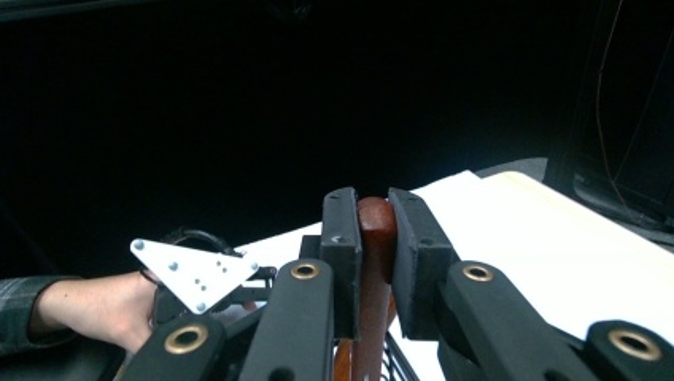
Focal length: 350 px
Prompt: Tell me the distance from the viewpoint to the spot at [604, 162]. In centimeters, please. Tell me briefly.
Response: The spot at [604, 162] has a depth from the camera of 131.9 centimeters.

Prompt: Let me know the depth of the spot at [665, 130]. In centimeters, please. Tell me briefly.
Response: From the lens, the spot at [665, 130] is about 114.4 centimeters away.

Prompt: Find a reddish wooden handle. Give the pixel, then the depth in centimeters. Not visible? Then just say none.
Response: [375, 238], 9.1 centimeters

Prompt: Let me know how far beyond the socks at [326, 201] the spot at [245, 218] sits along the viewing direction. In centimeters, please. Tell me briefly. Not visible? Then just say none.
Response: none

